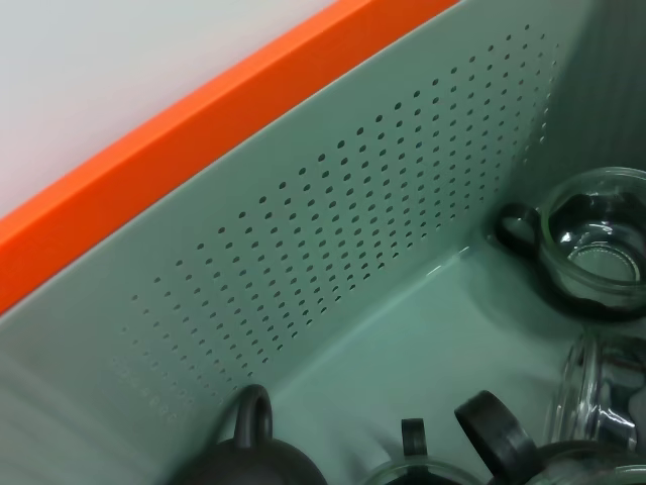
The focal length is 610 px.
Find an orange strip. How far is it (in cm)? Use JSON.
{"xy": [183, 141], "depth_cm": 19.9}
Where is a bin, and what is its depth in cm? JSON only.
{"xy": [333, 263], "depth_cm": 29.8}
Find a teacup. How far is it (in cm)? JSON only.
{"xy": [590, 248], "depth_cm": 34.8}
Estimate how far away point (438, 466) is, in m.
0.281
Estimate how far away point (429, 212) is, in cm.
32.4
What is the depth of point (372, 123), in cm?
25.0
